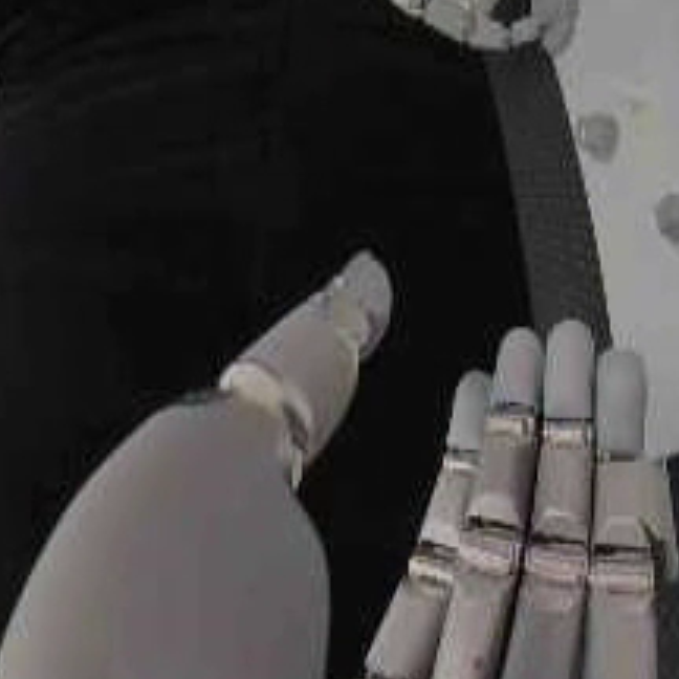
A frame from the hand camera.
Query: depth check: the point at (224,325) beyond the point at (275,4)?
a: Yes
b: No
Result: b
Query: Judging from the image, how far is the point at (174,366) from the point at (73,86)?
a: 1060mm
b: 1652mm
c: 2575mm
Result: a
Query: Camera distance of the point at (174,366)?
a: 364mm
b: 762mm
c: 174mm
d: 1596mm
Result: b
